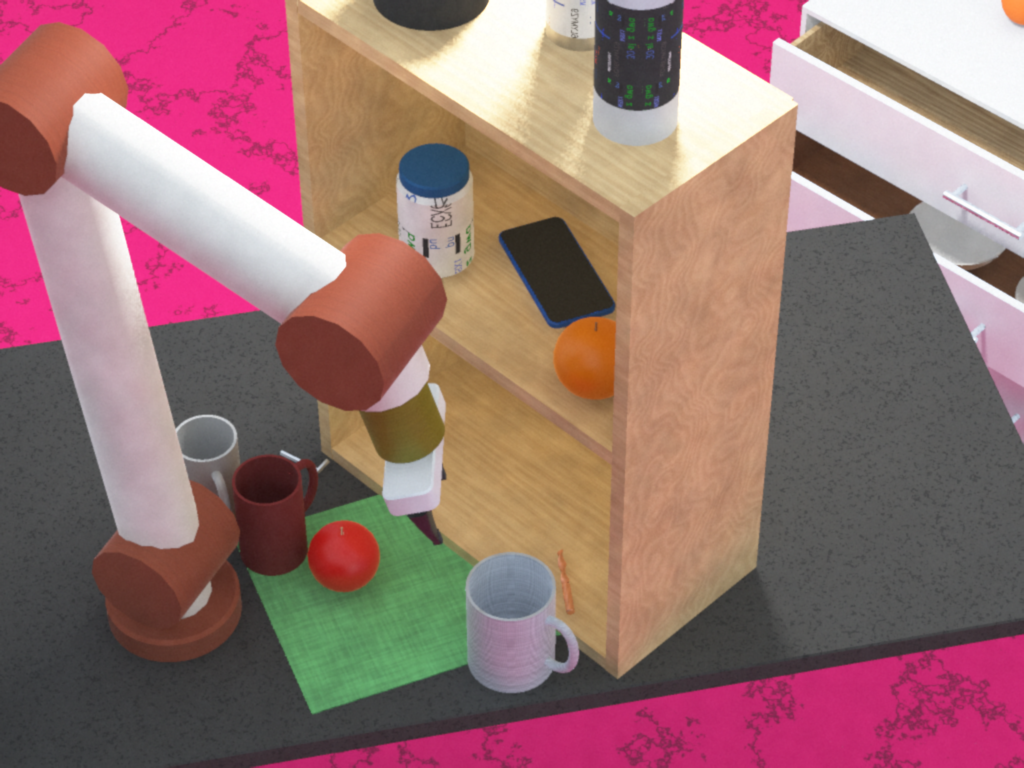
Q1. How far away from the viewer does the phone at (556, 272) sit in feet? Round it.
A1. 9

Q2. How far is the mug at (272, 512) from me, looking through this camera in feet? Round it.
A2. 9

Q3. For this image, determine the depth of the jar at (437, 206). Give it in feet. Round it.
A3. 9

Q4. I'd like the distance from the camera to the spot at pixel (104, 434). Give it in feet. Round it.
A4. 9

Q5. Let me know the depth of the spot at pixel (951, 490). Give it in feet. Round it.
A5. 10

